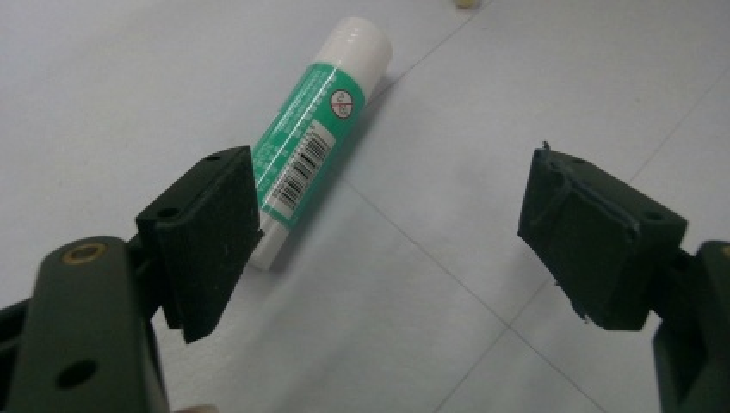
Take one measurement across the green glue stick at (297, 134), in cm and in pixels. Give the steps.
True size ≈ 2.3 cm
Edge pixels: (273, 120), (332, 156)
Size in the image = √((332 - 273)² + (156 - 120)²) = 69 px
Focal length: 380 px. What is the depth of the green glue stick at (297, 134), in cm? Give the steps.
Depth = focal length × true size / size in the image = 380 × 2.3 / 69 = 12.7 cm
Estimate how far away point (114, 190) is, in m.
0.15
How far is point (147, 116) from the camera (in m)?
0.17
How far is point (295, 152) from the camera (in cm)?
12.0
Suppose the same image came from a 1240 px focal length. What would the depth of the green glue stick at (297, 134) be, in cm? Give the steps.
Depth = focal length × true size / size in the image = 1240 × 2.3 / 69 = 41.3 cm
